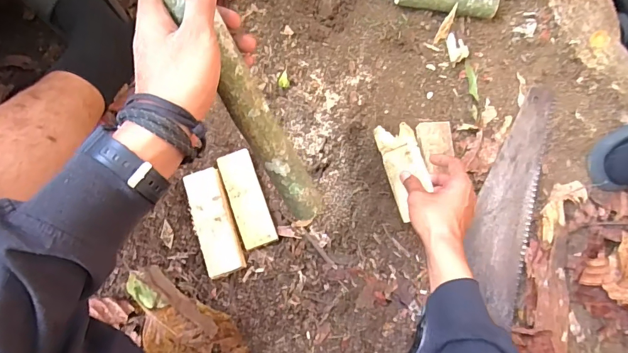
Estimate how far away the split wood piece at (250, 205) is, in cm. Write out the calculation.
Edge pixels: (230, 153), (263, 245)
Physical span ~ 14.9 cm
Span in the image = sqrt((263 - 230)**2 + (245 - 153)**2) = 98 px
Focal length ~ 410 px
Depth = focal length * physical span / span in the image = 410 * 14.9 / 98 = 62.3 cm
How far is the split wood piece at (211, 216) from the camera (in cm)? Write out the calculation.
Edge pixels: (197, 171), (229, 273)
Physical span ~ 15.8 cm
Span in the image = sqrt((229 - 197)**2 + (273 - 171)**2) = 107 px
Depth = focal length * physical span / span in the image = 410 * 15.8 / 107 = 60.5 cm
